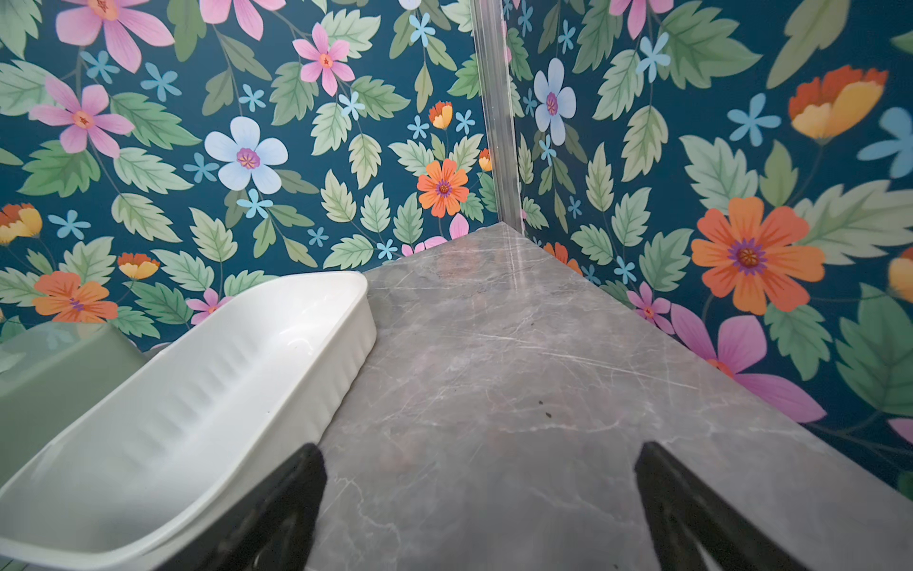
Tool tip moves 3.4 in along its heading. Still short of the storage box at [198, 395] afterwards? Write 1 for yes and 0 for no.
1
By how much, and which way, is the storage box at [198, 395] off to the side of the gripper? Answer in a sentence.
Taken left-right from the claw, the storage box at [198, 395] is located 10.0 in to the left.
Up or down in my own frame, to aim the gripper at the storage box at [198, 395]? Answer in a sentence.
For pointing at the storage box at [198, 395], the required vertical shift in the gripper's own frame is down.
